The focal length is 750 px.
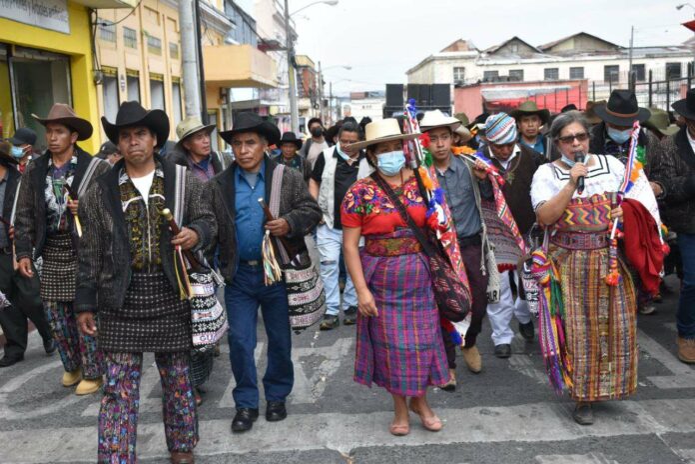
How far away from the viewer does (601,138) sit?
18.9ft

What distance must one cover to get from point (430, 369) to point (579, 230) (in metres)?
1.25

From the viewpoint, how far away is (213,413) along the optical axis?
512 centimetres

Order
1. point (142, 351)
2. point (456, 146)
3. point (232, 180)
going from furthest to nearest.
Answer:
1. point (456, 146)
2. point (232, 180)
3. point (142, 351)

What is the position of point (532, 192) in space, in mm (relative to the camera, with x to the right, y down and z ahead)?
(1173, -250, 4766)

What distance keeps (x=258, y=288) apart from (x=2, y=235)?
304cm

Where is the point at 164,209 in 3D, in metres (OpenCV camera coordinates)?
(-0.96, -0.12, 3.95)

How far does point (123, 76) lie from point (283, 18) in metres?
48.9

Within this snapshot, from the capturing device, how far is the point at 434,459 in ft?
13.9

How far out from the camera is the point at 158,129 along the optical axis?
4164 millimetres

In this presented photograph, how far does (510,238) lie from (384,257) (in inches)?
58.4

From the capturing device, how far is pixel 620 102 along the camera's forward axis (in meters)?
5.23

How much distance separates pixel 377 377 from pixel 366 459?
51 cm

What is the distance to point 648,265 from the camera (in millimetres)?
4734

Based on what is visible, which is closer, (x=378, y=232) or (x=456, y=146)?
(x=378, y=232)

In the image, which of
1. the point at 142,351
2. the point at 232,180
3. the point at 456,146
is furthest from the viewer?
the point at 456,146

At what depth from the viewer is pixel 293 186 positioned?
4.85 m

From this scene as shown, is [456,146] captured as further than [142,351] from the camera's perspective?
Yes

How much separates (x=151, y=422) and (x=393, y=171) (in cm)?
234

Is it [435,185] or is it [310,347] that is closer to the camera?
[435,185]

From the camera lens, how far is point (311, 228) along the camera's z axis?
4.80 m

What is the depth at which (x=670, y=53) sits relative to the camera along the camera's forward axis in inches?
2623

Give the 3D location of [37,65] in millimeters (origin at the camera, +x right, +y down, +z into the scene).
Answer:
(-5379, -2884, 13055)
